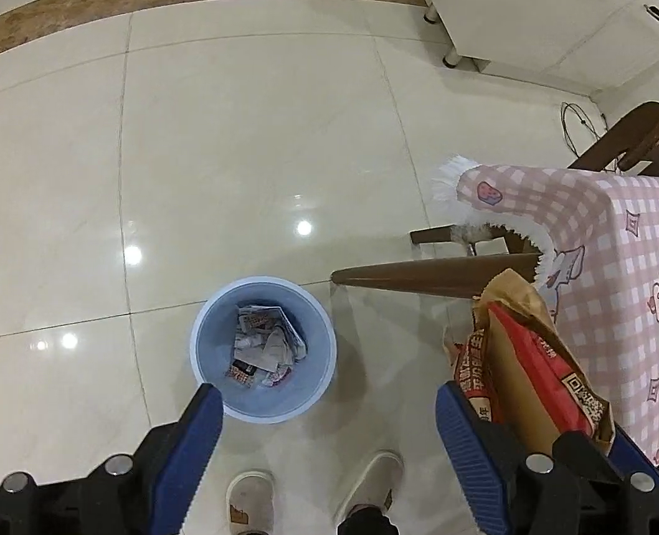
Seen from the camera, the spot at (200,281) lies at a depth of 0.852 meters.
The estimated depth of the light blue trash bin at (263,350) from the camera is 0.838 meters.
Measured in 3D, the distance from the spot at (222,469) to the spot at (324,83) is 1.062 meters.
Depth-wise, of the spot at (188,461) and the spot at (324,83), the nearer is the spot at (188,461).
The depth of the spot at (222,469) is 0.779 meters.
